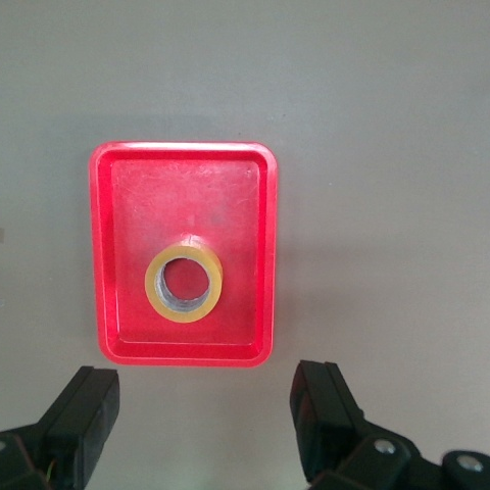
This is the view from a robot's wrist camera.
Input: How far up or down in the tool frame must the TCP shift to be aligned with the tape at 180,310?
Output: Move 8.2 cm down.
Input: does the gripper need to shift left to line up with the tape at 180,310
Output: Yes
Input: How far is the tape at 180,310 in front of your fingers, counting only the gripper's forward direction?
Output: Still 40.8 cm.
